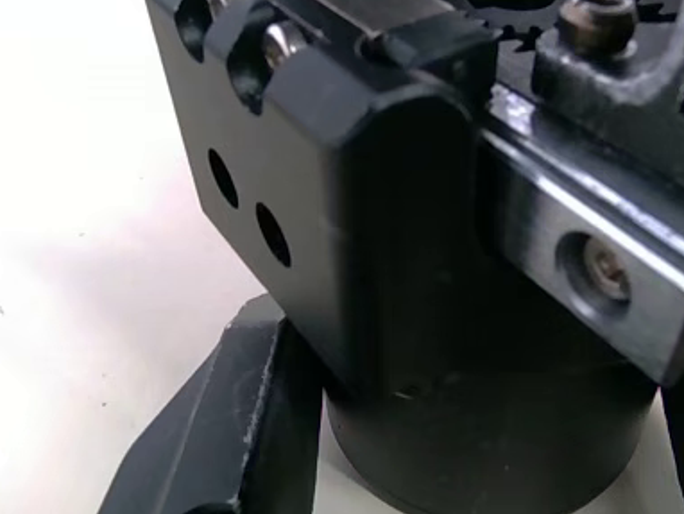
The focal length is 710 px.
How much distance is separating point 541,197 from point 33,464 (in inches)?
3.15

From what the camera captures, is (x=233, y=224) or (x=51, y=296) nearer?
(x=233, y=224)

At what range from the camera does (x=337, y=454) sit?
9.5 centimetres

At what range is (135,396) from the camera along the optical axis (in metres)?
0.10

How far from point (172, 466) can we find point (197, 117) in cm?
3.1

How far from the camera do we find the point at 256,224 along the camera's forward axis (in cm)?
6.3

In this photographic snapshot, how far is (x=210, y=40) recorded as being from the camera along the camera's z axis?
5.9 cm

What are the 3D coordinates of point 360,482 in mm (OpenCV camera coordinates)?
(2, 29, 92)

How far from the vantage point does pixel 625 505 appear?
86mm

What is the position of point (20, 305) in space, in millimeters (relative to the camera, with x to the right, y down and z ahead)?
(-52, 8, 119)

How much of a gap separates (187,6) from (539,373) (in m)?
0.05

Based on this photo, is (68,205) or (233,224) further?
(68,205)

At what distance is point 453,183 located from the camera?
0.05 m

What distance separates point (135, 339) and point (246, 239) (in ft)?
0.17

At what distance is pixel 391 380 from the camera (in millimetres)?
59

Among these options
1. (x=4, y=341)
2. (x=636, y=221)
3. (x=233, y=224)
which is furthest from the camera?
(x=4, y=341)

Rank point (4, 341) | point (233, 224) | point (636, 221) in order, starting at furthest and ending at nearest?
point (4, 341)
point (233, 224)
point (636, 221)

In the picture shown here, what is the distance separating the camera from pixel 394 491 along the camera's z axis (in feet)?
0.28

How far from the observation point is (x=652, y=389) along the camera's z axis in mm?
74

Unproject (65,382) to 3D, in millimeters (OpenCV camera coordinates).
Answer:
(-40, 18, 107)

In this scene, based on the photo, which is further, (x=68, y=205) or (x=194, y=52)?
(x=68, y=205)
